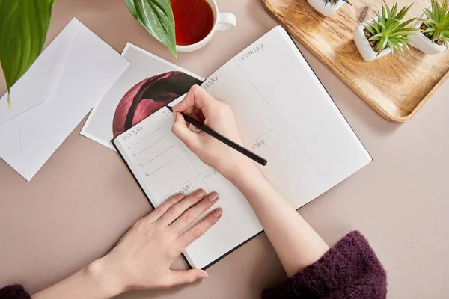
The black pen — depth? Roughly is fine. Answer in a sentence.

Relative to the camera, the black pen sits at a depth of 633 mm.

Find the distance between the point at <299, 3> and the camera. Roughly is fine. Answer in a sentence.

In this image, the depth of the point at <299, 3> is roughly 702 mm.

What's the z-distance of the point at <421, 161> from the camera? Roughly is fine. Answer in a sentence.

By my estimate, the point at <421, 161> is 695 mm from the camera.

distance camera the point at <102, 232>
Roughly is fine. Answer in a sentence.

The camera is separated from the point at <102, 232> by 689 mm.

